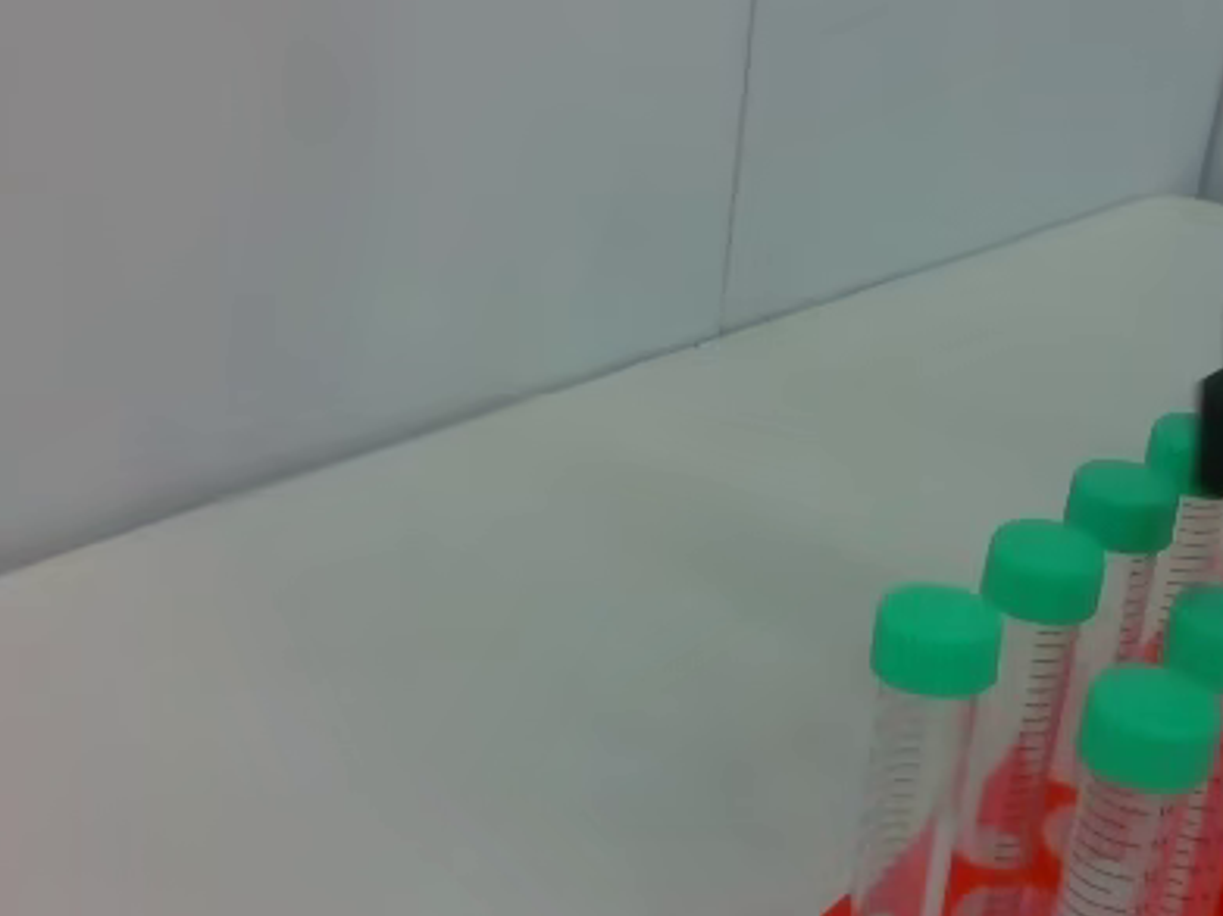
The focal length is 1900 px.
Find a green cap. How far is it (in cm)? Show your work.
Location: (1149, 717)
Endpoints: (1087, 717), (1215, 742)
Apparent size = sqrt((1215 - 1087)^2 + (742 - 717)^2) = 130 px
True size ≈ 2.0 cm
Depth = focal length * true size / apparent size = 1900 * 2.0 / 130 = 29.2 cm
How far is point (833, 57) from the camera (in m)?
0.73
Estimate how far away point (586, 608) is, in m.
0.54
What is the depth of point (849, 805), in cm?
46.6
